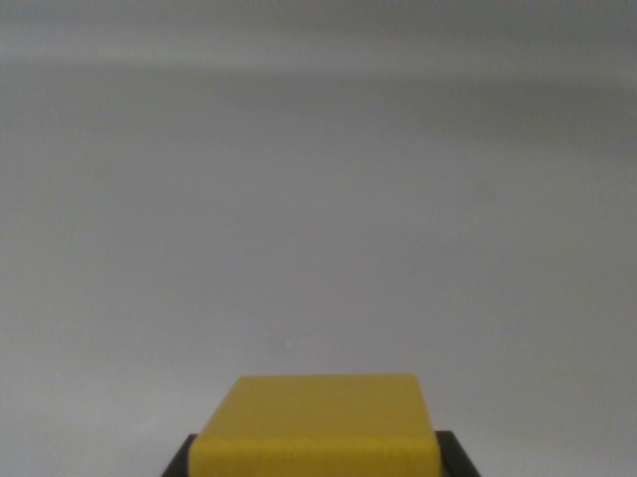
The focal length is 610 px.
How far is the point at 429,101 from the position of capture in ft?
1.263

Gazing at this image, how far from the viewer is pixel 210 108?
39.7 cm

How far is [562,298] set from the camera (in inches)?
15.21

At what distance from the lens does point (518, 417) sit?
1.291 feet

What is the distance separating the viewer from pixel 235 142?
397 millimetres

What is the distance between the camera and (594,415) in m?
0.390

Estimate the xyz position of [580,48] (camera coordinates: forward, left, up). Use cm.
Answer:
(37.4, -15.7, 12.0)

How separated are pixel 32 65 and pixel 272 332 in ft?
0.779

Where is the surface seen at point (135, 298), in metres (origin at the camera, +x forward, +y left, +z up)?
(0.410, 0.125, -0.036)

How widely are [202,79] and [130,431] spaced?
0.790 feet

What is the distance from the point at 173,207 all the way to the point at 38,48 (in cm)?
13.7

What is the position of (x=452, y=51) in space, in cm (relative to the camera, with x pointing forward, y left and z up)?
(38.1, -8.1, 12.1)

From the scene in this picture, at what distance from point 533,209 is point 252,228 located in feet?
0.591

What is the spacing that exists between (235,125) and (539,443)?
0.284 metres

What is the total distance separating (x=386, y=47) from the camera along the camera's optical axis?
38.4cm

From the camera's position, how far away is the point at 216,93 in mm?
396

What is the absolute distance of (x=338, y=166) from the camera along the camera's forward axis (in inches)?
15.45

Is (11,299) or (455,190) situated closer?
(455,190)

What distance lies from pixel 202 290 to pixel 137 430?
0.106 metres
